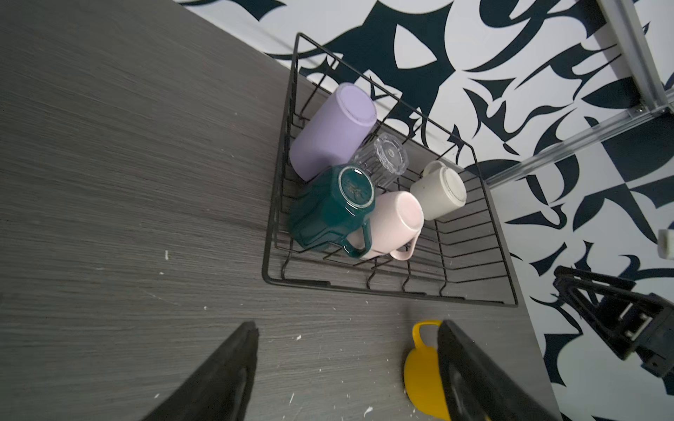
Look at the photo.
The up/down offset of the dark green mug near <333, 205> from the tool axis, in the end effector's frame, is 25 mm down.
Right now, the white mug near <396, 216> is 213 mm from the gripper tips.
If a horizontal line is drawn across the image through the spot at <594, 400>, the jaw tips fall above it.
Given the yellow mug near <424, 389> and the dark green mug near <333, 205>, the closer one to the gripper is the dark green mug.
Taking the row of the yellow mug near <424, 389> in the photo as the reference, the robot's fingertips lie above it.
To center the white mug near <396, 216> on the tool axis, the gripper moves 67 mm right and 60 mm down.
